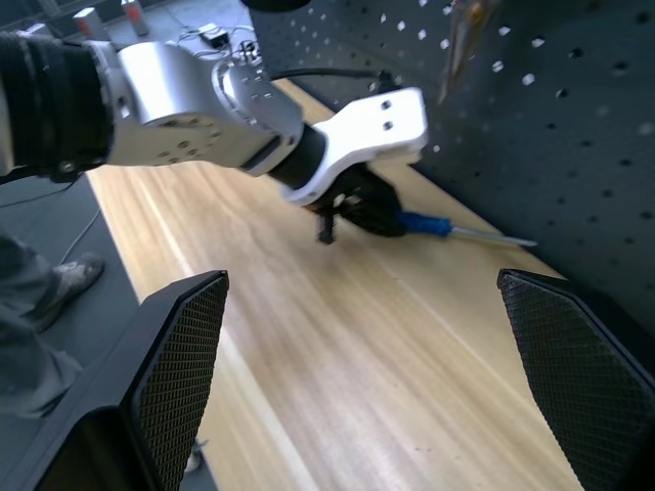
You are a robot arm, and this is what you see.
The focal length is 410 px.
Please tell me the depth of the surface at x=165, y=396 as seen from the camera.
Seen from the camera, the surface at x=165, y=396 lies at a depth of 6.5 centimeters.

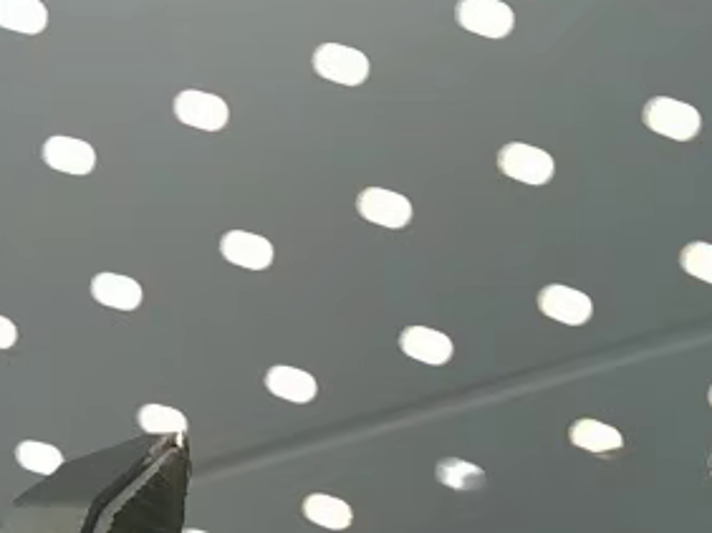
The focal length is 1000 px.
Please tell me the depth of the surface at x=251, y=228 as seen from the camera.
Seen from the camera, the surface at x=251, y=228 lies at a depth of 17.2 centimeters.

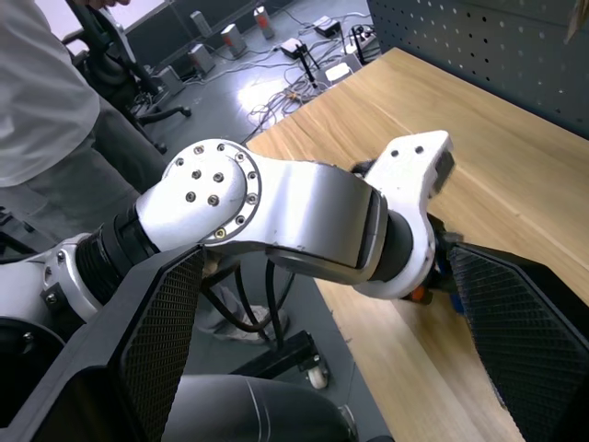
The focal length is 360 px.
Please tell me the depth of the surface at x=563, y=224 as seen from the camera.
Seen from the camera, the surface at x=563, y=224 lies at a depth of 29.0 centimeters.

